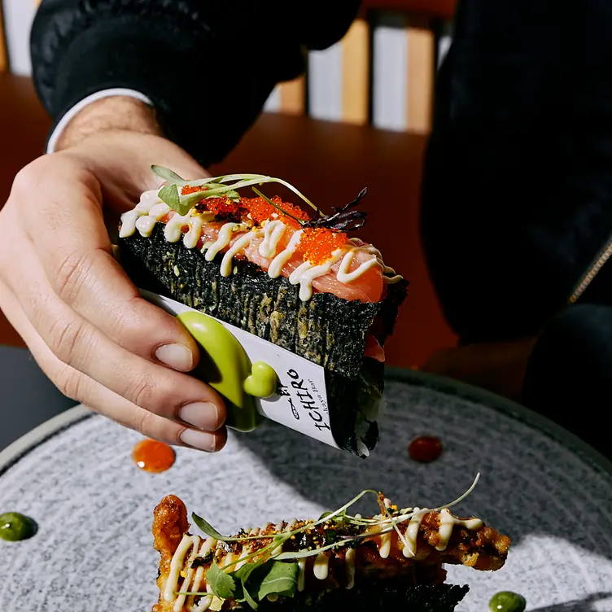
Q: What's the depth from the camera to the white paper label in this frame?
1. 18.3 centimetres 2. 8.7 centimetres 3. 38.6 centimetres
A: 3
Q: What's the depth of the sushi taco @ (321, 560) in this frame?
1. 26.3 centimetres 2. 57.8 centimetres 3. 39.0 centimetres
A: 3
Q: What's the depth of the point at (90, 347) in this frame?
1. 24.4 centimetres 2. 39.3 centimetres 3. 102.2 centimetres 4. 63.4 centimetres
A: 2
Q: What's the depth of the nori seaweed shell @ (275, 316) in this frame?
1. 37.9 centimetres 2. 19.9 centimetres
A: 1
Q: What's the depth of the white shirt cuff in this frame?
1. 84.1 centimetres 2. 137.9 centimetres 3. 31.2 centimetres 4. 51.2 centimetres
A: 4
